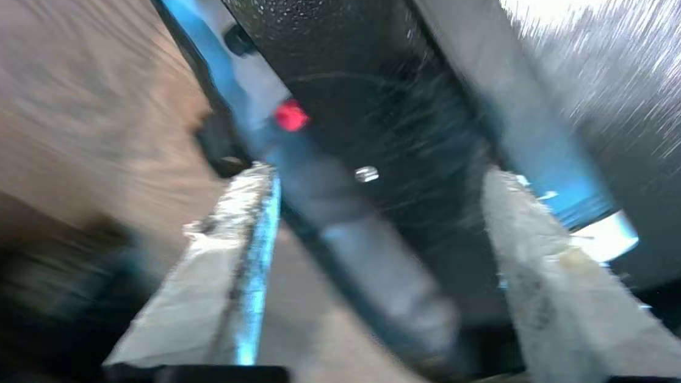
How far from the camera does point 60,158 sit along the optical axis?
0.388 m

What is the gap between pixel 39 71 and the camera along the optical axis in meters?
0.348

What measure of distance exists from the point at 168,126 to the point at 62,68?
0.104m

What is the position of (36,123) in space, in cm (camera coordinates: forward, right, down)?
(37.5, -29.2, -6.5)

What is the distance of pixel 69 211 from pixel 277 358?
11.00 inches

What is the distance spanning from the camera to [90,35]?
1.053 ft

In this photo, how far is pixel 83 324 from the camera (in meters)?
0.344

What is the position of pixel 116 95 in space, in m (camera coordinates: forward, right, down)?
(0.341, -0.195, -0.083)

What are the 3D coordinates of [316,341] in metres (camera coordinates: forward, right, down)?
(0.420, -0.027, 0.164)

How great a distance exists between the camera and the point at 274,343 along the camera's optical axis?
0.437m

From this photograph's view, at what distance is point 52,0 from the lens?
0.315 meters

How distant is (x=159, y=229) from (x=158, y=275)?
0.061 meters

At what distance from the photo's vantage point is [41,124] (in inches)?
14.71

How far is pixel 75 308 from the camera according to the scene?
1.153ft

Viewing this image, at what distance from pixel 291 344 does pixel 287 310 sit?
0.167 feet

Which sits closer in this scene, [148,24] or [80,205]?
[148,24]

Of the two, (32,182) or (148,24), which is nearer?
(148,24)

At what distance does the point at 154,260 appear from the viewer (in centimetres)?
41.9

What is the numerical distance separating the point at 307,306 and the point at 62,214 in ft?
0.935

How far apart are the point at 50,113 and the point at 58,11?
0.096 m
